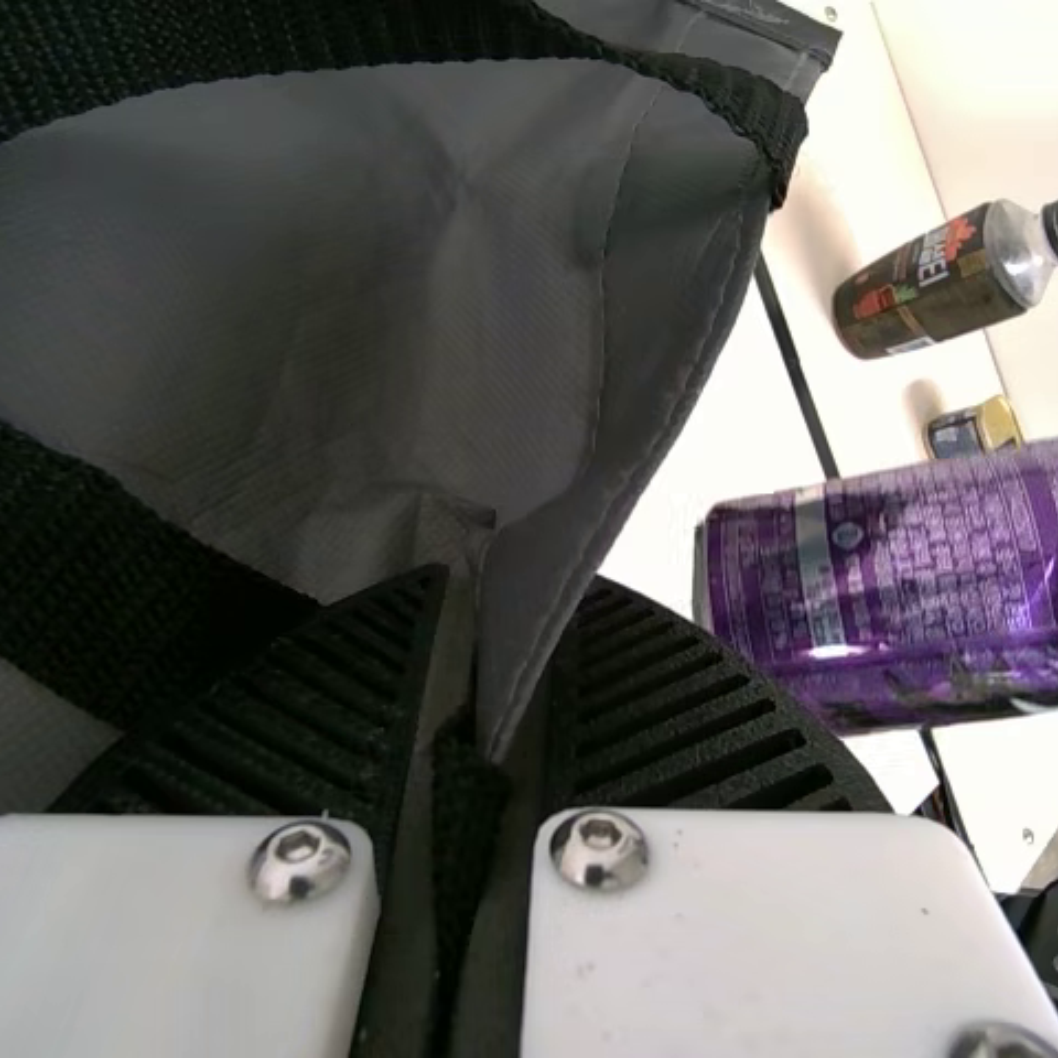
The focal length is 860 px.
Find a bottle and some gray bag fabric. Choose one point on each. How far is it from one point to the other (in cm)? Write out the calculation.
Bottle: pixel (975, 274), depth ≈ 53.8 cm
Gray bag fabric: pixel (433, 380), depth ≈ 17.1 cm
Gap across the image ≈ 31.2 cm
Depth gap = 53.8 - 17.1 = 36.7 cm
Straight-line distance = √(gap across the image² + depth gap²) = √(31.2² + 36.7²) = 48.2 cm
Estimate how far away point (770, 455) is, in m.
0.53
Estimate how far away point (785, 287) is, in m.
0.58
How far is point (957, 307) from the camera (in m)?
0.56
